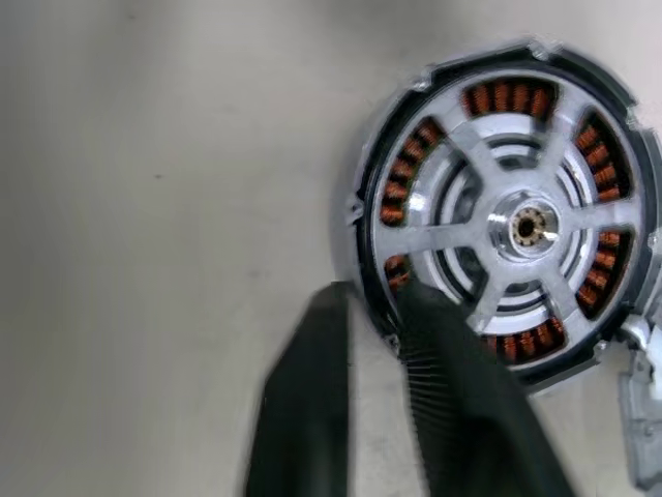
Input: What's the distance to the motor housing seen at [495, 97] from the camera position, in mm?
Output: 111mm
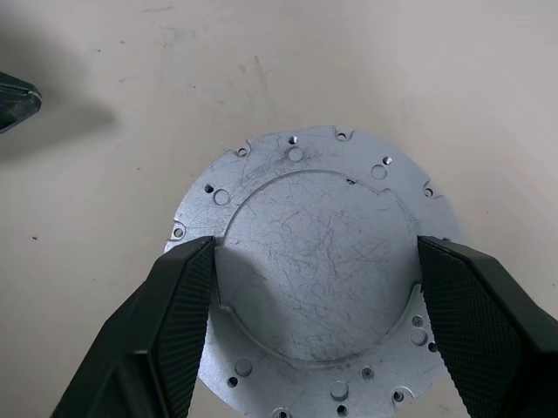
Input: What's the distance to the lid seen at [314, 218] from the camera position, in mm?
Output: 97mm
